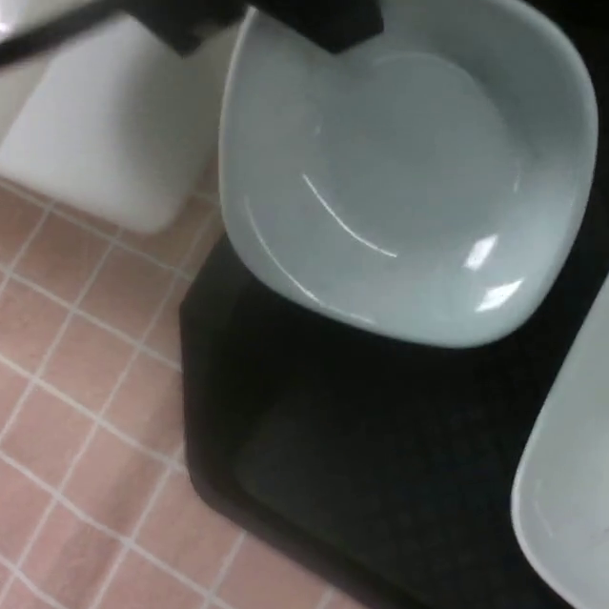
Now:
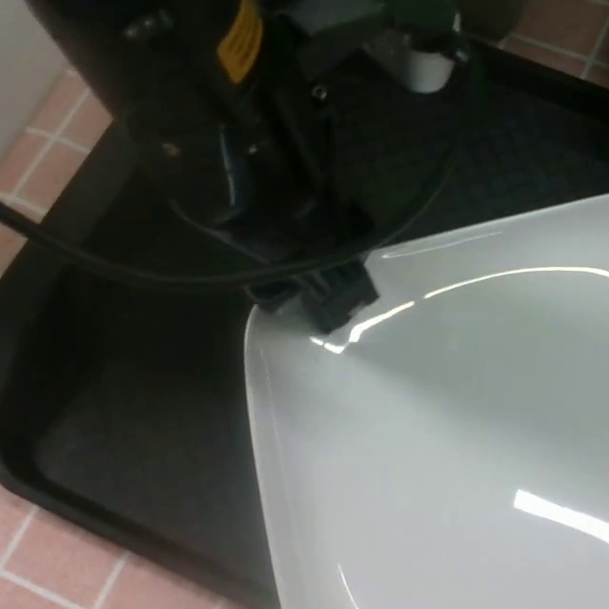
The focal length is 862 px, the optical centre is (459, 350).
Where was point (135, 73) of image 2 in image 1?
moved
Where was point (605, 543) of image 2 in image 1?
out of view
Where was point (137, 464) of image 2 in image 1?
[340, 492]
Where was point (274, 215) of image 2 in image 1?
moved
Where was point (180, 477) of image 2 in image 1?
[382, 509]
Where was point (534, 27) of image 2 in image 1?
out of view
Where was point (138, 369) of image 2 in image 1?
[340, 387]
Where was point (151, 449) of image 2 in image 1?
[353, 476]
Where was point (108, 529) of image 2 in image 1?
[310, 564]
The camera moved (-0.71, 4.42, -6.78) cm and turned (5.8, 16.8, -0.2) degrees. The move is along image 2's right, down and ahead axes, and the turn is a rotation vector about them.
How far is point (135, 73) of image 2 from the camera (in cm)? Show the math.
Same point in image 1: it moved, so can't triangulate
Depth ~ 25.7 cm
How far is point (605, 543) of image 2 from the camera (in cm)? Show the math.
Same point in image 1: out of view, so can't triangulate
Depth ~ 37.9 cm
